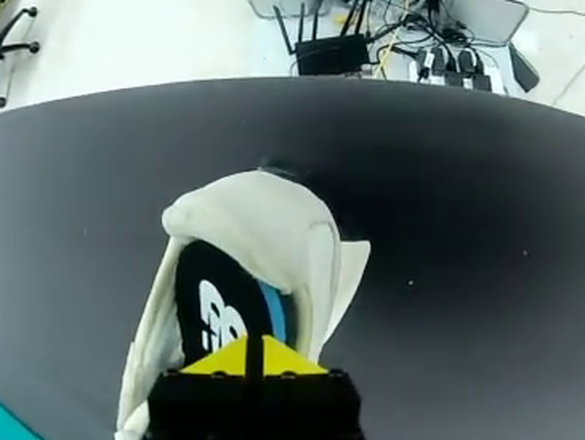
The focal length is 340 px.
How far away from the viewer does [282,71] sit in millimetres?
899

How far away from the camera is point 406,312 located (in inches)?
7.72

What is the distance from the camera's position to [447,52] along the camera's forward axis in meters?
0.765

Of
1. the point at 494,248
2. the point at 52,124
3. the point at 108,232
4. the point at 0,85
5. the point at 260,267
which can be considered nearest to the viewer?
the point at 260,267

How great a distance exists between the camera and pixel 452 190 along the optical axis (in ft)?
0.636

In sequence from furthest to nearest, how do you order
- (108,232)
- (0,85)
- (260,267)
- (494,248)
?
(0,85) > (108,232) > (494,248) > (260,267)

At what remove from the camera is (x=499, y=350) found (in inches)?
7.16

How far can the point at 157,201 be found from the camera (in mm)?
233

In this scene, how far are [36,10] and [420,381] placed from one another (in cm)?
252.5

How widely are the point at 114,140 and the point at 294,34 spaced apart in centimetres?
79.8

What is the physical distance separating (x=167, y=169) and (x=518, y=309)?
0.867ft

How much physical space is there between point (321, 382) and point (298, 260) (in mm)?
42

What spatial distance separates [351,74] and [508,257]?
30.83 inches

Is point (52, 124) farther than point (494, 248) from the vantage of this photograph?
Yes

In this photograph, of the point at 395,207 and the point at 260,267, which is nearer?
the point at 260,267

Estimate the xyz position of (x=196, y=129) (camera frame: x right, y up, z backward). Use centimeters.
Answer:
(-6.8, 6.5, -23.0)

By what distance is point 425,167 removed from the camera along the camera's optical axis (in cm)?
19.8

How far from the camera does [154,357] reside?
130mm

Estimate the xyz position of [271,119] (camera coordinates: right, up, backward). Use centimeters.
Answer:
(-1.3, 6.7, -21.9)

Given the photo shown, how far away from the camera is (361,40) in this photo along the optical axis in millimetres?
830

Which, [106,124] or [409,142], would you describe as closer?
[409,142]

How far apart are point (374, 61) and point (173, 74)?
0.720 meters

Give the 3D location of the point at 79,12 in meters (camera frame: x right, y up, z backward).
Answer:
(-1.099, 1.130, -1.286)
